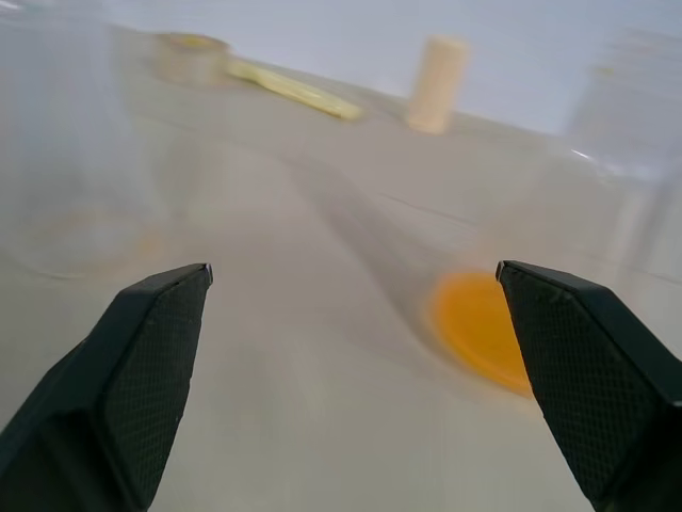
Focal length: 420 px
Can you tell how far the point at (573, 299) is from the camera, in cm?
~7.4 centimeters
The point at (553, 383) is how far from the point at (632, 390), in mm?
~19 millimeters
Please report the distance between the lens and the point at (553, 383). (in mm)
~78 millimeters
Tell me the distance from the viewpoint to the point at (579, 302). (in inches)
~2.8 inches
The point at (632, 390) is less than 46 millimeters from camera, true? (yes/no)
no
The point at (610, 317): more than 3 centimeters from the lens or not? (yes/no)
yes
